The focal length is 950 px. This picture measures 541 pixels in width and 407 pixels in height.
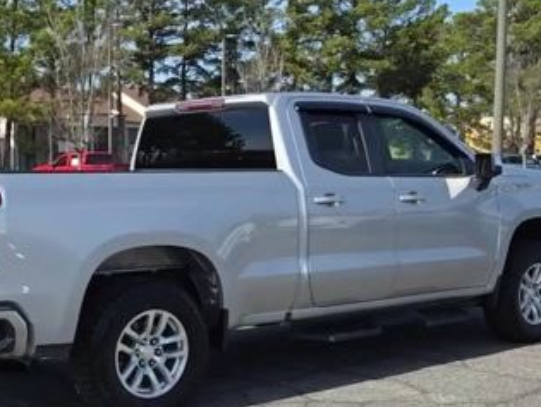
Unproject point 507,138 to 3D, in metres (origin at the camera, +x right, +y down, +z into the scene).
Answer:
(14.03, -3.85, 57.75)

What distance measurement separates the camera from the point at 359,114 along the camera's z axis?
704 centimetres

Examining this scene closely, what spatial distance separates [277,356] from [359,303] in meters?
1.08

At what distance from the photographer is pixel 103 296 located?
545 cm

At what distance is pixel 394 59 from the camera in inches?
2068

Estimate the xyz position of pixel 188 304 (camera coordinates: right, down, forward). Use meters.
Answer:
(-0.50, 0.61, 5.71)

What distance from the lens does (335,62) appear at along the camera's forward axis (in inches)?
1993

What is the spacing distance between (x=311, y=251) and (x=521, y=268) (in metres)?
2.36

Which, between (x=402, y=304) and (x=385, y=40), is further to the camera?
(x=385, y=40)

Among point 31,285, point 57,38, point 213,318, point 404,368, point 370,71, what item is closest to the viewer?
point 31,285

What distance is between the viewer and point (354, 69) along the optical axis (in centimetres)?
5200

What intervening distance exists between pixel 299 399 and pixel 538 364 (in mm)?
2116

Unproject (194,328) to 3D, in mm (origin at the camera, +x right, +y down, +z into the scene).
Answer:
(-457, 759, 5726)

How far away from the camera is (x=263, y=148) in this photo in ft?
21.9

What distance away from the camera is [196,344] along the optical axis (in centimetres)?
572

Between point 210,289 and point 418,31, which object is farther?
point 418,31

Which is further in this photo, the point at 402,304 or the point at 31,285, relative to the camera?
the point at 402,304

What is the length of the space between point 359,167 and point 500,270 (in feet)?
5.51

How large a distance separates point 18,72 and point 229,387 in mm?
36043

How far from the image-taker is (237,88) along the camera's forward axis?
179ft

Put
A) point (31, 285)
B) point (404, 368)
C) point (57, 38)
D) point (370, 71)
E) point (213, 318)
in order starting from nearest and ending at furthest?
point (31, 285) < point (213, 318) < point (404, 368) < point (57, 38) < point (370, 71)

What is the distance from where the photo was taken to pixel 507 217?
780cm

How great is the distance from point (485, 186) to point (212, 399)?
9.41 feet
